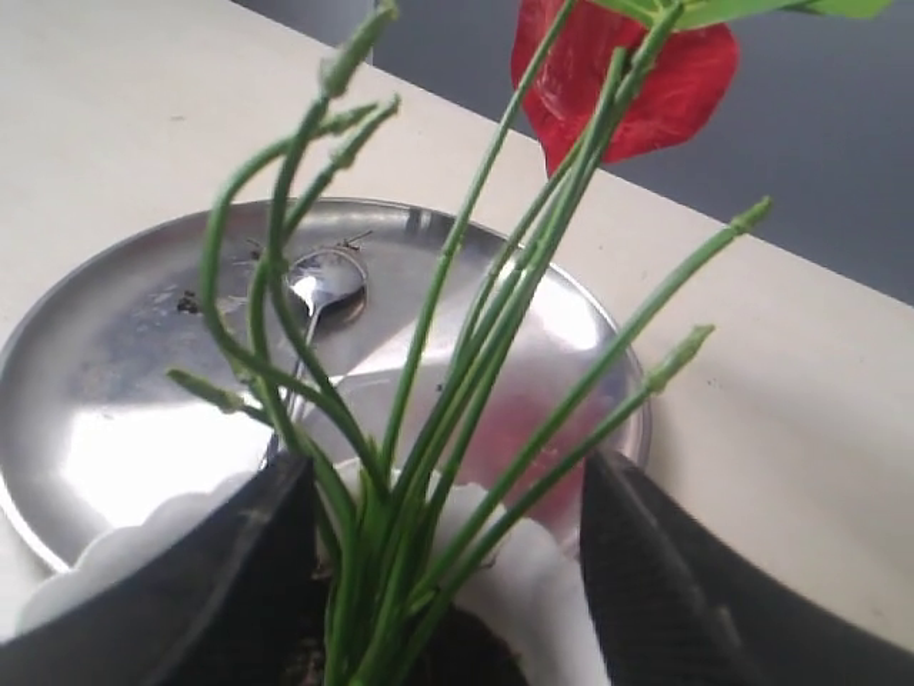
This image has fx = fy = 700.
<question>From the camera, how far is the flower at pixel (690, 77)? A rough figure will do.</question>
<answer>~21 cm</answer>
<question>does the plate at pixel (103, 439) fall within 10 cm of gripper tips
Yes or no?</question>
<answer>no</answer>
<question>Exercise: find the lateral displacement from the fingertips to the flower at pixel (690, 77). A rough figure will do.</question>
<answer>7 cm right</answer>
<question>How much up-down offset separates the flower at pixel (690, 77) from the TCP's approach line in the tool frame? A rough figure will do.</question>
<answer>6 cm up</answer>
